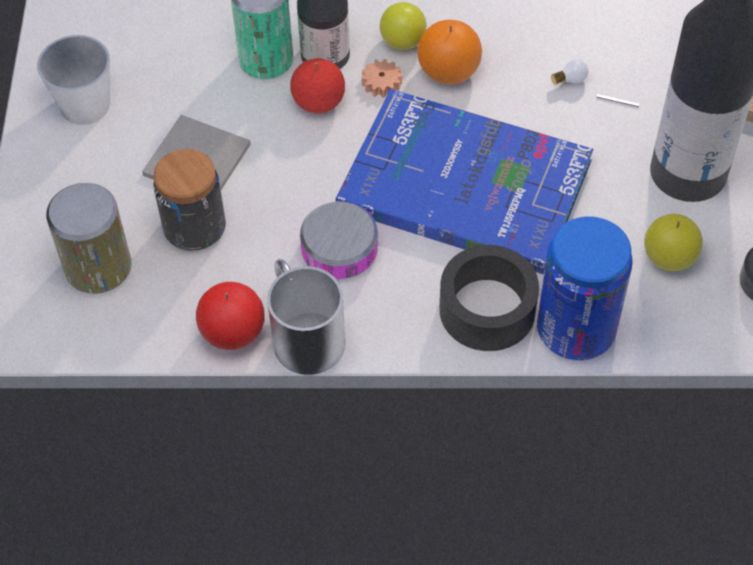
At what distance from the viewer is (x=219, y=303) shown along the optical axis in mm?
1557

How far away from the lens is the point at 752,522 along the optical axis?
2271 millimetres

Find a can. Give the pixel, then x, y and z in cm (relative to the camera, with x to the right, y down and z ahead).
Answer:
(339,239), at (-4.0, -4.6, 163.6)

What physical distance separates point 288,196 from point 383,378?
0.255 metres

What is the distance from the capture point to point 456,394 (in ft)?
7.857

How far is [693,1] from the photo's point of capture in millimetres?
1866

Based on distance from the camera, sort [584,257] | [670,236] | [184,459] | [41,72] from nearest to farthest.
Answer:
[584,257]
[670,236]
[41,72]
[184,459]

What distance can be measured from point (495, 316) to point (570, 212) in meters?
0.194

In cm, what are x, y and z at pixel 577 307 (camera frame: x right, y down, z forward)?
(19.9, 2.4, 149.9)

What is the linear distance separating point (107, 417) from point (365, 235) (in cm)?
88.7

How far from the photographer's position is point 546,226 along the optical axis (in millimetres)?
1659

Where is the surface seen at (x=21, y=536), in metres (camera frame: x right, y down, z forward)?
(-0.532, 0.381, 2.272)

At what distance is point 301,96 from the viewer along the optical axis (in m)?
1.738

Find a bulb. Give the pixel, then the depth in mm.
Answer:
[571, 73], 1776 mm

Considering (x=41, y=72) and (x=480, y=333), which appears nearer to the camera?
(x=480, y=333)

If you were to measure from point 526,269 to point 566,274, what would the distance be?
128 millimetres

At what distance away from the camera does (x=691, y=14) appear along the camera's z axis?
1526 mm

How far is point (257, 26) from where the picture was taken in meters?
1.722

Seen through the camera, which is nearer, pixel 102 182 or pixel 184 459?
pixel 102 182
